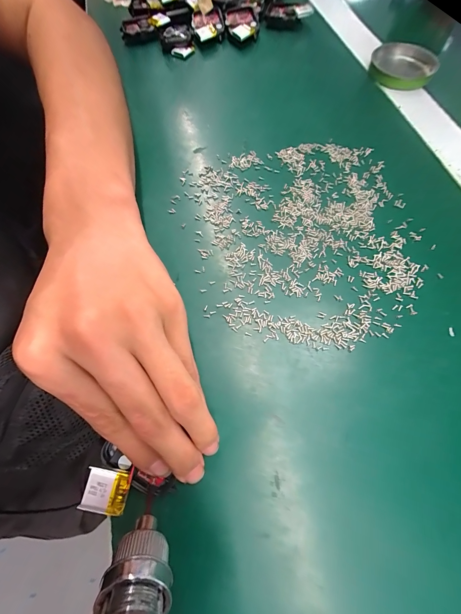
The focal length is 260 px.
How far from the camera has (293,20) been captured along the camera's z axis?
307mm

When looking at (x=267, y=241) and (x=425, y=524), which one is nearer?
(x=267, y=241)

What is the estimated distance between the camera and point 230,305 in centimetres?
17.9

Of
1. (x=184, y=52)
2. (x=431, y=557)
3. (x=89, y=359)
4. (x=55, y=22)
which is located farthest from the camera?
(x=431, y=557)

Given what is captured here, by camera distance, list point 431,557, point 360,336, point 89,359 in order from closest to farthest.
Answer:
point 89,359 < point 360,336 < point 431,557

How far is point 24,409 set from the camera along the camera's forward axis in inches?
8.74

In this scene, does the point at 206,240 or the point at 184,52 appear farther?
the point at 184,52

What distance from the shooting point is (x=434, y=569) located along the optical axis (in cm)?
41.1

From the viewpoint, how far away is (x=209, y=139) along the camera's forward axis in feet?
1.600

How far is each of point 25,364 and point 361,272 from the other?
0.644ft

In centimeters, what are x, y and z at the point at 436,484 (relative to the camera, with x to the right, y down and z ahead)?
(35.5, 30.7, 44.3)

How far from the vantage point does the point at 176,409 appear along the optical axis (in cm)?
11.3

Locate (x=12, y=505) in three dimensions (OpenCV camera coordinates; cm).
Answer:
(-20.8, 18.9, 24.5)

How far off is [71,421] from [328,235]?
0.279 meters

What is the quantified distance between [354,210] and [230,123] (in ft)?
1.058

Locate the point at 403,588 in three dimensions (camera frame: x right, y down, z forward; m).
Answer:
(0.278, 0.453, 0.413)

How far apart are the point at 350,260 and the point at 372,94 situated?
0.228 metres

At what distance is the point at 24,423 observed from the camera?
0.726 ft

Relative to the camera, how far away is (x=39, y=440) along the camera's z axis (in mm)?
228

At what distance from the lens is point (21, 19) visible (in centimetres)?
19.2

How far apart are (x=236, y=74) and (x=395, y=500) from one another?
72.2 centimetres

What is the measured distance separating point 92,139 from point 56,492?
0.325 meters
